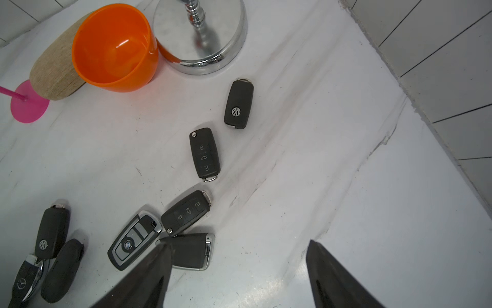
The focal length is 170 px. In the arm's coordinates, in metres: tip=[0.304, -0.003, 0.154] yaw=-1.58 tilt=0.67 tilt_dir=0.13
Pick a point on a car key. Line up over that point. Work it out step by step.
Car key: pixel (183, 214)
Going straight down, the gripper lands at: (251, 217)
Offset right in the image ~ -0.088 m
Offset up in the image ~ 0.004 m
Image right, in the arm's axes = (cos(yaw), sin(yaw)) = (cos(-1.58), sin(-1.58)) = (-0.009, -1.000)
Image up, in the arm's axes = (-sin(yaw), cos(yaw)) = (1.000, -0.009)
Move = offset right * image right + offset up * image up = -0.088 * (-0.009, -1.000) + 0.004 * (1.000, -0.009) = (0.005, 0.088) m
New position = tip + move = (0.304, -0.003) + (0.005, 0.088) = (0.309, 0.085) m
Length of the move = sqrt(0.005**2 + 0.088**2) = 0.088 m
Lined up before the move (within 0.02 m)? 0.088 >= 0.02, so no
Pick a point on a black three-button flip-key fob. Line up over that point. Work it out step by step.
Black three-button flip-key fob: pixel (238, 107)
Going straight down, the gripper lands at: (251, 217)
Offset right in the image ~ -0.017 m
Offset up in the image ~ 0.140 m
Image right, in the arm's axes = (cos(yaw), sin(yaw)) = (cos(-1.58), sin(-1.58)) = (-0.009, -1.000)
Image up, in the arm's axes = (-sin(yaw), cos(yaw)) = (1.000, -0.009)
Move = offset right * image right + offset up * image up = -0.017 * (-0.009, -1.000) + 0.140 * (1.000, -0.009) = (0.140, 0.016) m
New position = tip + move = (0.304, -0.003) + (0.140, 0.016) = (0.444, 0.013) m
Length of the move = sqrt(0.140**2 + 0.016**2) = 0.141 m
Lined up before the move (within 0.02 m)? 0.141 >= 0.02, so no
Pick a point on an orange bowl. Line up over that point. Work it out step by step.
Orange bowl: pixel (115, 54)
Going straight down, the gripper lands at: (251, 217)
Offset right in the image ~ -0.206 m
Offset up in the image ~ 0.222 m
Image right, in the arm's axes = (cos(yaw), sin(yaw)) = (cos(-1.58), sin(-1.58)) = (-0.009, -1.000)
Image up, in the arm's axes = (-sin(yaw), cos(yaw)) = (1.000, -0.009)
Move = offset right * image right + offset up * image up = -0.206 * (-0.009, -1.000) + 0.222 * (1.000, -0.009) = (0.224, 0.204) m
New position = tip + move = (0.304, -0.003) + (0.224, 0.204) = (0.528, 0.201) m
Length of the move = sqrt(0.224**2 + 0.204**2) = 0.303 m
Lined up before the move (within 0.02 m)? 0.303 >= 0.02, so no
